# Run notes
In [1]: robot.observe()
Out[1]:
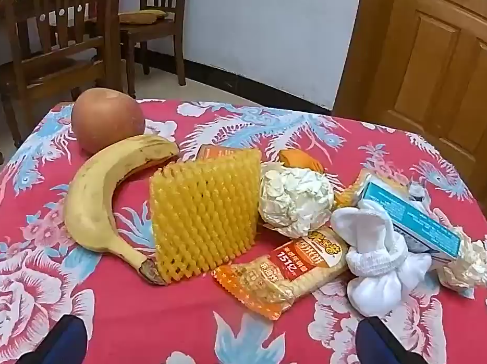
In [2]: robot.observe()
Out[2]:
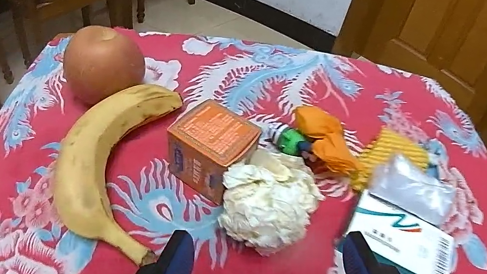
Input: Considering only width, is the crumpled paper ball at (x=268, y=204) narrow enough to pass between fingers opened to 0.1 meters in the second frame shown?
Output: yep
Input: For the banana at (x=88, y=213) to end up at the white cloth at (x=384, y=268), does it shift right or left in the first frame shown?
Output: right
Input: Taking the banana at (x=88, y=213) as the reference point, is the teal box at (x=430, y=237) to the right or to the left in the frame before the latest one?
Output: right
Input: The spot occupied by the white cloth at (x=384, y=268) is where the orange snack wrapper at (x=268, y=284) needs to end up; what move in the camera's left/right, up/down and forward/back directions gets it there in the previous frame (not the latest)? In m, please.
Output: 0.08 meters right / 0.01 meters up / 0.01 meters back
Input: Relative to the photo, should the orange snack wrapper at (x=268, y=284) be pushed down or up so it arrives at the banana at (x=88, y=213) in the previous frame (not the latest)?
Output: up
